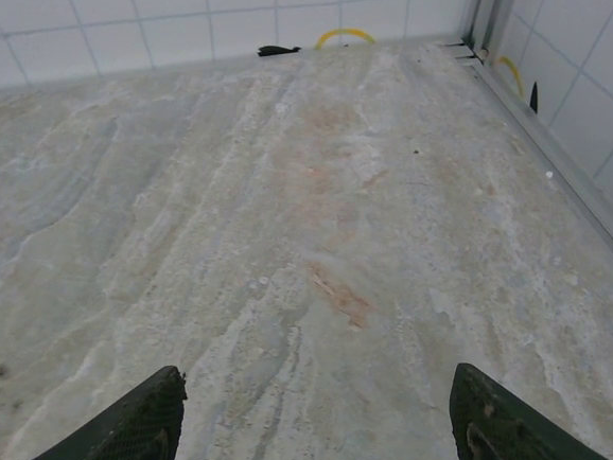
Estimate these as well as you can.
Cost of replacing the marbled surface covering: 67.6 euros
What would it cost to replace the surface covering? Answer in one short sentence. Replacing it would cost 67.6 euros.
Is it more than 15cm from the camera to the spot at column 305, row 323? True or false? True
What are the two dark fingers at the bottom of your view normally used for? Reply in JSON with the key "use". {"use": "gripping objects"}
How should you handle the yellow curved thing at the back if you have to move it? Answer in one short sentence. Grip it gently and don't tug, since it may be attached to something out of view.
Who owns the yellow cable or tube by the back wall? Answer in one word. Unknown
